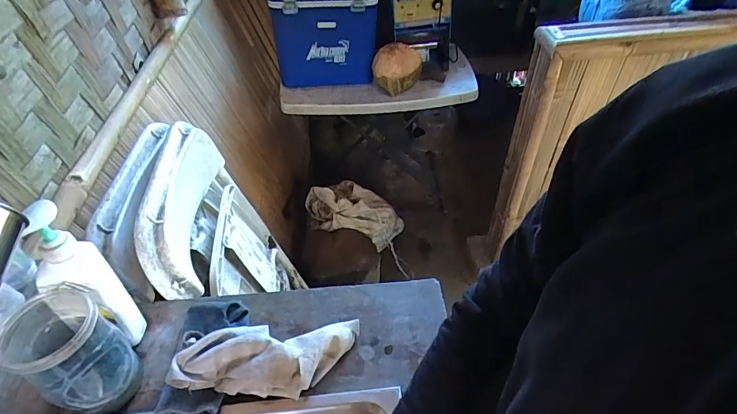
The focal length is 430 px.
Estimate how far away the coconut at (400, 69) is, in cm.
149.3
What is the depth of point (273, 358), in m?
0.537
